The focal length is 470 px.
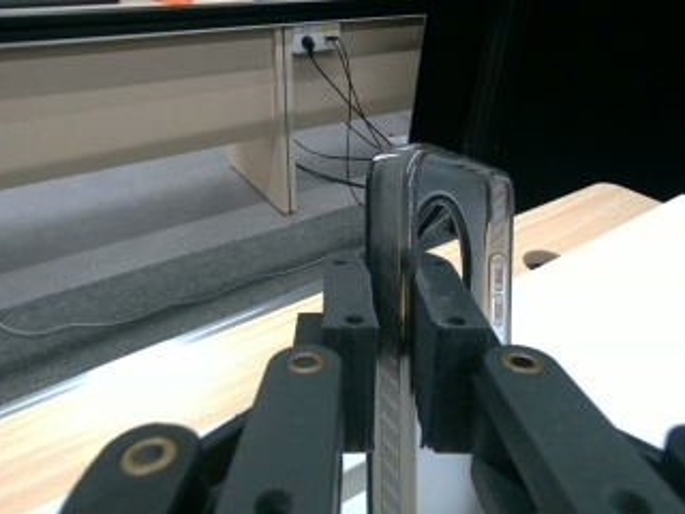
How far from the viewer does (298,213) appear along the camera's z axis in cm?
184.2

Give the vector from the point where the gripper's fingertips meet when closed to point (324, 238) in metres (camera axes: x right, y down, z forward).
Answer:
(-0.076, -0.073, 1.580)

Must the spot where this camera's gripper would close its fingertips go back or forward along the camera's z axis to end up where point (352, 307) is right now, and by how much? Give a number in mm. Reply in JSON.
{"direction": "back", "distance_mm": 28}

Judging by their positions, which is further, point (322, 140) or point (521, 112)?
point (322, 140)

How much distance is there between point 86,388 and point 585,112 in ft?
4.205

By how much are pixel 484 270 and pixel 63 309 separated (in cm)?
153.6

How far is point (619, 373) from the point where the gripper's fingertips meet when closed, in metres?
0.310

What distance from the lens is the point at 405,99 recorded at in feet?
5.919

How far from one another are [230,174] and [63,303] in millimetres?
940

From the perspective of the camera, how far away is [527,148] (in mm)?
1389

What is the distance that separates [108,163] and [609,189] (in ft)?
4.393

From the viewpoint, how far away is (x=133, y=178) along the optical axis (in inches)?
82.11

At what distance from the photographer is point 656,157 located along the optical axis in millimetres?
1089

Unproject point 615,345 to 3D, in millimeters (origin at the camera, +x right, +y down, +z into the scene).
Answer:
(216, 70, 363)

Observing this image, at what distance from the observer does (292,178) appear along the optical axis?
1.754 meters

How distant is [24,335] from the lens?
129.2 centimetres

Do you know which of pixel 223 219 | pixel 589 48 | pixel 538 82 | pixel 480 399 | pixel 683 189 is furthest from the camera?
pixel 223 219

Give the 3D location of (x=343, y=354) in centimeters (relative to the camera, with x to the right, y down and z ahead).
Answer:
(0.0, 1.7, 7.9)

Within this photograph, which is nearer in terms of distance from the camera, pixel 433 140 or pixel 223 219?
pixel 433 140

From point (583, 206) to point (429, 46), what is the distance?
92.6 centimetres

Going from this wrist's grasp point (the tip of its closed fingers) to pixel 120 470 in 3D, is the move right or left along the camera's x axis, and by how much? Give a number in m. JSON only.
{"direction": "left", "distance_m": 0.036}

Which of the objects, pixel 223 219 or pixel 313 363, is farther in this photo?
pixel 223 219

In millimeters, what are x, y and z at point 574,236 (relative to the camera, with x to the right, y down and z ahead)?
(267, -23, 530)

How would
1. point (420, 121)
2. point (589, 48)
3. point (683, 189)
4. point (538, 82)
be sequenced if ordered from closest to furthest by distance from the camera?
1. point (683, 189)
2. point (589, 48)
3. point (538, 82)
4. point (420, 121)

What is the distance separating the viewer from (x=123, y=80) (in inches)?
51.44

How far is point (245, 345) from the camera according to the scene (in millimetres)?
388

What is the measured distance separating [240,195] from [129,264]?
0.557 m
